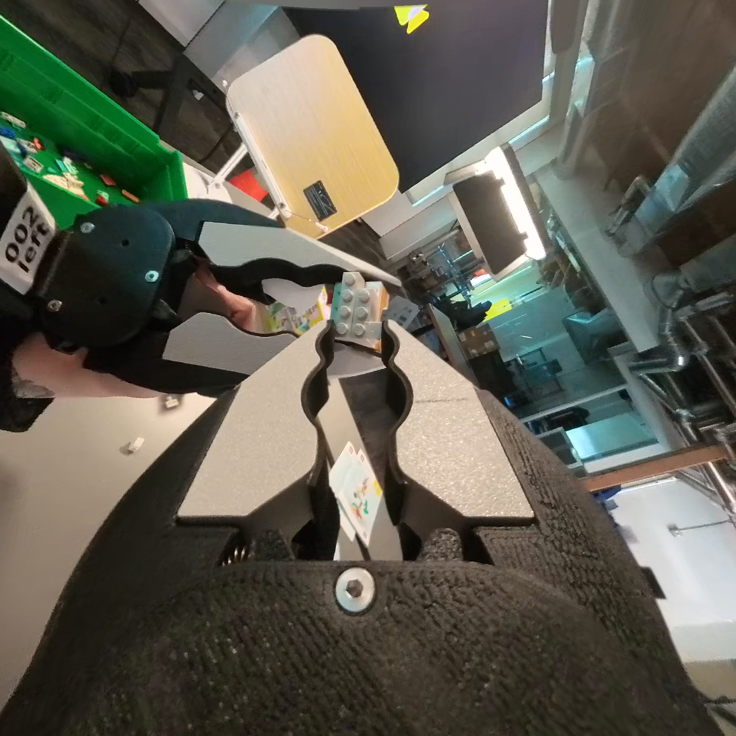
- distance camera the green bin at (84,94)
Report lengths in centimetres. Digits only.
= 41.5
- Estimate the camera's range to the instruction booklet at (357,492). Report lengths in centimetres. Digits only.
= 74.5
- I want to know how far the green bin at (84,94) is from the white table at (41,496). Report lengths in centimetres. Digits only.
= 48.9
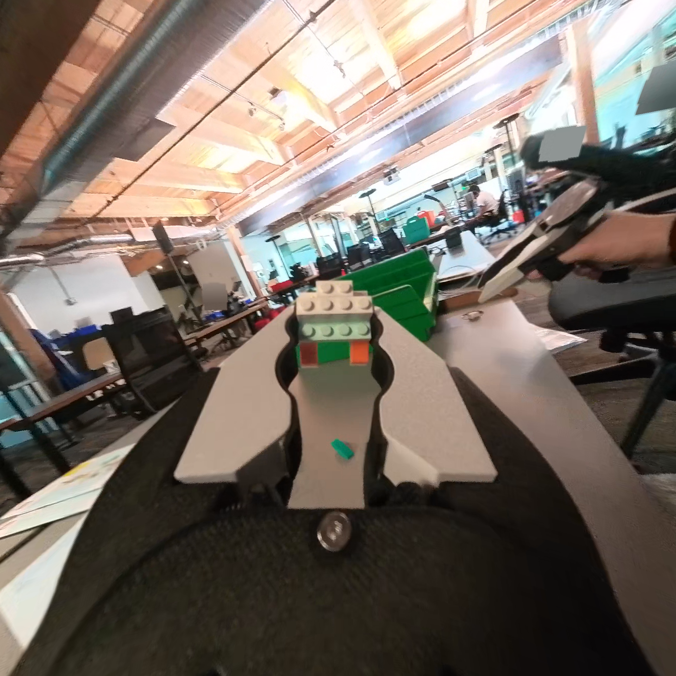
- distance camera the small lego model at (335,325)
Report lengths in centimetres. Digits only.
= 12.6
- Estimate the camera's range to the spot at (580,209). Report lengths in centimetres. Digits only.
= 28.7
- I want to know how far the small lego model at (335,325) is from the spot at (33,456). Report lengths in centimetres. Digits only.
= 545.7
